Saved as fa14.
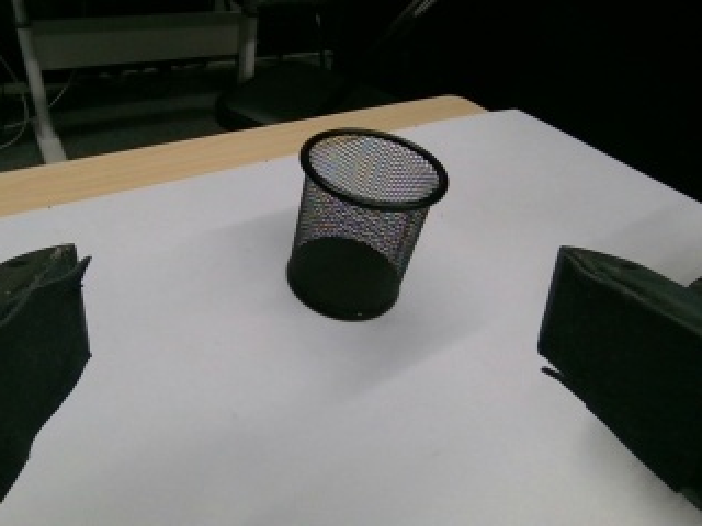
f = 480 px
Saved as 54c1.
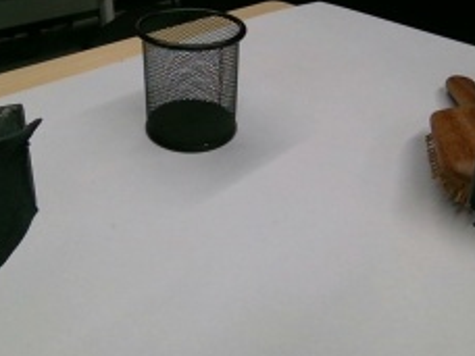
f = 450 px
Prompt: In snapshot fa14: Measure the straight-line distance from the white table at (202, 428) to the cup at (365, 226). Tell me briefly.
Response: Around 142 mm.

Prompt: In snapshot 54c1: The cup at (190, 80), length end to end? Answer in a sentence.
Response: That's around 127 mm.

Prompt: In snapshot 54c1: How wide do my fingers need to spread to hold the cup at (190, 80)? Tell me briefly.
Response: Looks like 75 mm.

